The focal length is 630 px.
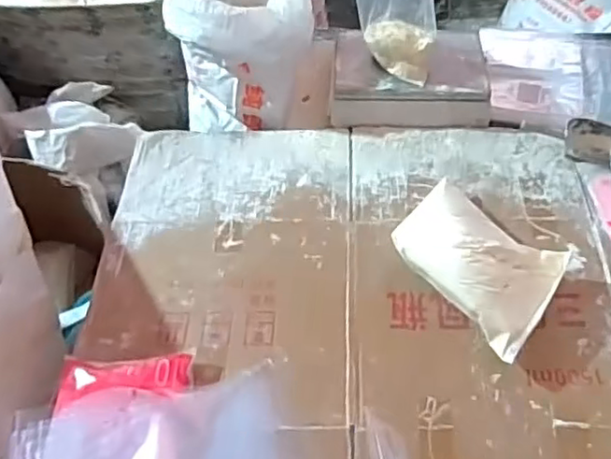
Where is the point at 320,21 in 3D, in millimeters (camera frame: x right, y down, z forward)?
(59, -759, 2243)

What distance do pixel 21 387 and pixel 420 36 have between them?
976 millimetres

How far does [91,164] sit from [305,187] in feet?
1.770

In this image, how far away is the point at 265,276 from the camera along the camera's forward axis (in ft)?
3.689

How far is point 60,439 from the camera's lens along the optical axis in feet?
3.138

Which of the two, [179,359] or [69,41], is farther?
[69,41]

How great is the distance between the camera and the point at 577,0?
188.3 cm

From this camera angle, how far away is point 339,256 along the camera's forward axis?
1136mm

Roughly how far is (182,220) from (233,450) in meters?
0.446

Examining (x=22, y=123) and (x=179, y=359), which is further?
(x=22, y=123)

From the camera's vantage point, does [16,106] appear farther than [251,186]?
Yes

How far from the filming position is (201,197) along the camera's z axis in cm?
123.4

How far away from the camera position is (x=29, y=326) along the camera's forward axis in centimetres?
116.6

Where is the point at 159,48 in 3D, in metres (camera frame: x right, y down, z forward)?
(-0.397, -0.500, 1.727)

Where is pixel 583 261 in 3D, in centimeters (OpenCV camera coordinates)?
(48.9, 5.5, 107.3)

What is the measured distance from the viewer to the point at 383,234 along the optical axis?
3.802 feet

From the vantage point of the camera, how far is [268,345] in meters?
1.048

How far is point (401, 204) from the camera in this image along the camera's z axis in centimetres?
119.1

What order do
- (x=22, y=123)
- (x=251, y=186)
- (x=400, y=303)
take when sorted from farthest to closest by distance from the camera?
(x=22, y=123) → (x=251, y=186) → (x=400, y=303)

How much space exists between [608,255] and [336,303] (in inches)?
19.35

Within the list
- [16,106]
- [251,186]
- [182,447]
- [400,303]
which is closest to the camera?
[182,447]

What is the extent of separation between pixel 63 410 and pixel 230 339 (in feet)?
0.854

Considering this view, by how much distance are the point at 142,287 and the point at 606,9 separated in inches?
62.61
